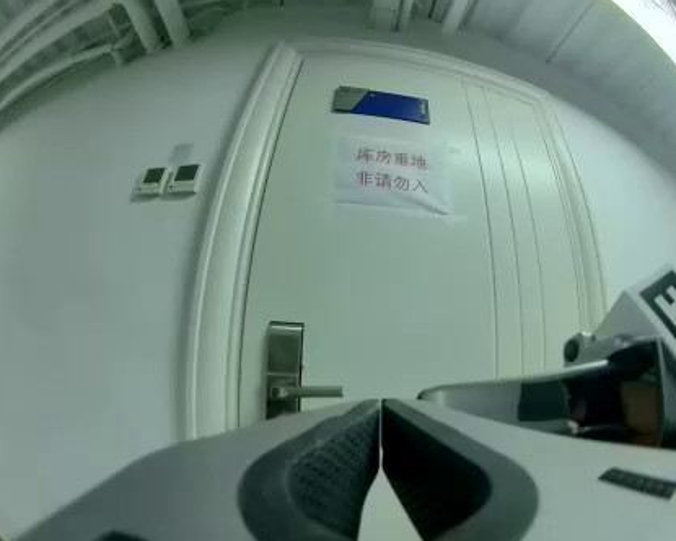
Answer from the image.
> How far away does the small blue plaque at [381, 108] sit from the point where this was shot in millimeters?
646 millimetres
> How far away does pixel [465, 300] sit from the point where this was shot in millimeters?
505 millimetres
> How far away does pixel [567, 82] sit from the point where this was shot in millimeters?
777 millimetres
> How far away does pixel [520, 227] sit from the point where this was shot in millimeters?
549 millimetres
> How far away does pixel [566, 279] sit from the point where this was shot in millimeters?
508 millimetres
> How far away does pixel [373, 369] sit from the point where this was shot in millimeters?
474 millimetres
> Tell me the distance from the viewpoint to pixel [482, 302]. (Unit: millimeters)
503 millimetres
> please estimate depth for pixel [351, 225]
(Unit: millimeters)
553 millimetres
